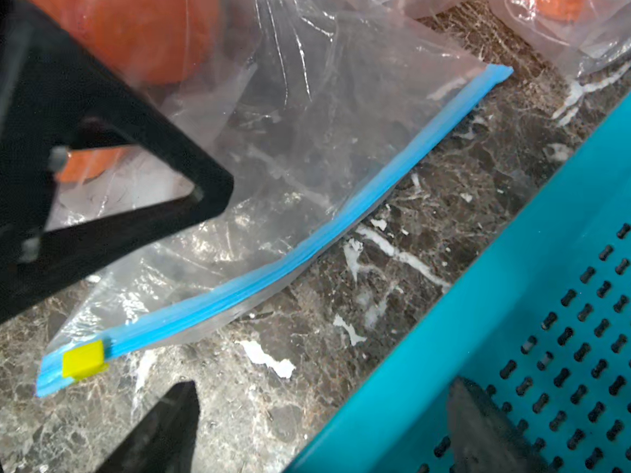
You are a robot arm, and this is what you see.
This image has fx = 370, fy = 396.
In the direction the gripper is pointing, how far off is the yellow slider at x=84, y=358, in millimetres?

32mm.

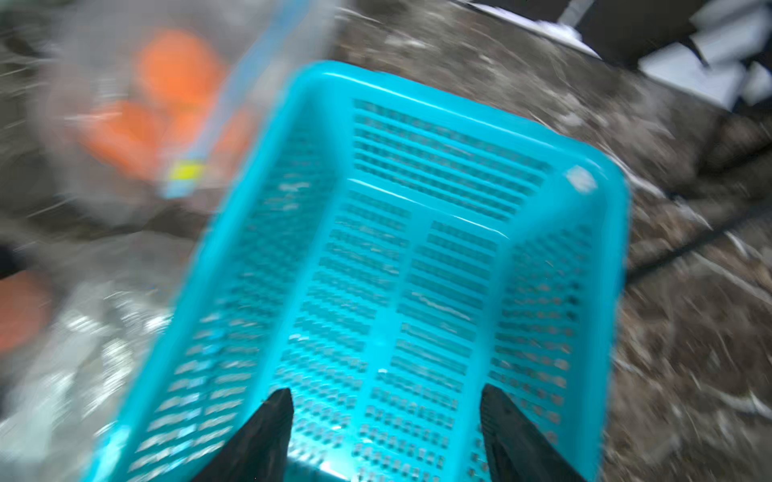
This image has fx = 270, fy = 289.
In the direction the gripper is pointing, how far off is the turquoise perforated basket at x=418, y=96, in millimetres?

176mm.

